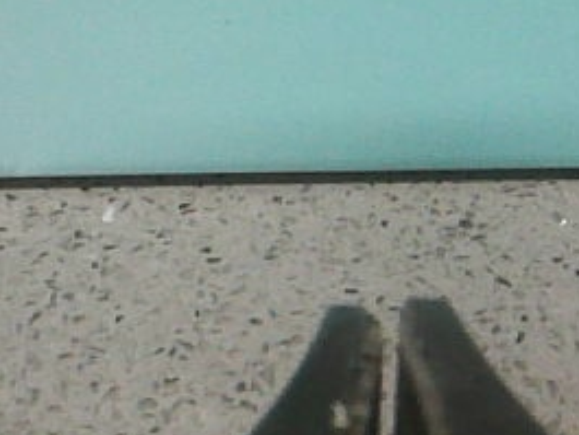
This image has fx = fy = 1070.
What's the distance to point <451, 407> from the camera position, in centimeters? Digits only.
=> 8.8
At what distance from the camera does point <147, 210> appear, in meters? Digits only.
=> 0.215
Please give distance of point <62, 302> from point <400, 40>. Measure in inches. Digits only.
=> 3.0
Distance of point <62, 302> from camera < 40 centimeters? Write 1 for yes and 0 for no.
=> 1
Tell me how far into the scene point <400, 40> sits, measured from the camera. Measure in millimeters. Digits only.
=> 189
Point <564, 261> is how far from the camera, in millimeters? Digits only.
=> 197
